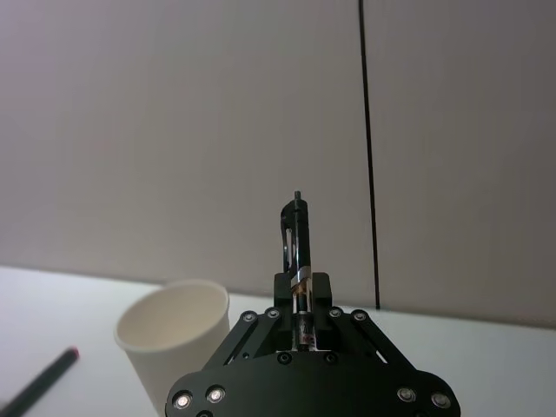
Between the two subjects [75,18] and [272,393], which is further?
[75,18]

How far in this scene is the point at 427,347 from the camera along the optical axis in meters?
0.34

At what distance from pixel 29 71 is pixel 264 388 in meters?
0.56

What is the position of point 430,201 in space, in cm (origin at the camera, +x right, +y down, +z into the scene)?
(15.4, -0.8, 34.8)

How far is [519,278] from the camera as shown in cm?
34.4

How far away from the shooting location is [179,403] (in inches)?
4.07

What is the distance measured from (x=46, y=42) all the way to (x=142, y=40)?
155 millimetres

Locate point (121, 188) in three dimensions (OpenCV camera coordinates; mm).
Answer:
(-232, -29, 498)

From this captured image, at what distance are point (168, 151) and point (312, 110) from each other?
0.654 feet

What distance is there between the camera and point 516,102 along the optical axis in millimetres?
290

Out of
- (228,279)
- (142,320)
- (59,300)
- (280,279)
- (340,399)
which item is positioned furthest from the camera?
(59,300)

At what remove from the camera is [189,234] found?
484 mm

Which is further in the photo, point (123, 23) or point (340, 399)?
point (123, 23)

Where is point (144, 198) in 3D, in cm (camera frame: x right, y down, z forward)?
(-19.4, -1.5, 48.8)

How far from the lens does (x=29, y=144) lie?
1.738ft

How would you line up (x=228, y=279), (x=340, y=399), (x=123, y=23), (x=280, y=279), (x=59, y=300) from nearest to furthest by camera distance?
(x=340, y=399) → (x=280, y=279) → (x=123, y=23) → (x=228, y=279) → (x=59, y=300)

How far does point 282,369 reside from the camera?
4.39 inches

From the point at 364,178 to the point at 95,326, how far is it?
1.316ft

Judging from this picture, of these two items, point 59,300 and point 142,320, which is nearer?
point 142,320

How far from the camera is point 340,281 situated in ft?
1.39

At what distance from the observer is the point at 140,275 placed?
21.84 inches

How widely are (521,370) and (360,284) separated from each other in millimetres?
171

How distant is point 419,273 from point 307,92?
23.3 centimetres
